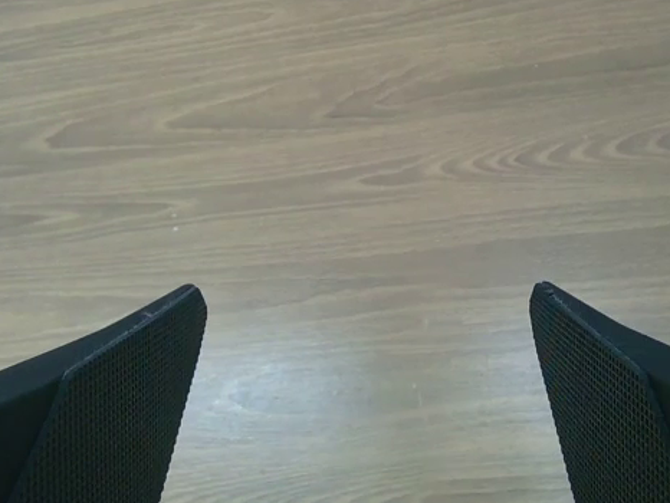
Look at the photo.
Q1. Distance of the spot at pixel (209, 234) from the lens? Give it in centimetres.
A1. The depth is 41.6 cm.

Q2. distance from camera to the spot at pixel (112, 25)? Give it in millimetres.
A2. The depth is 512 mm.

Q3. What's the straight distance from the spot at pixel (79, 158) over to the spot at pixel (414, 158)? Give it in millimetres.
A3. approx 273 mm

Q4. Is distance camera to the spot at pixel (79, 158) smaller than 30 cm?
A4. No

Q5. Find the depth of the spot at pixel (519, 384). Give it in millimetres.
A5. Its depth is about 330 mm.

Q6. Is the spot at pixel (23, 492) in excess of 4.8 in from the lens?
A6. No

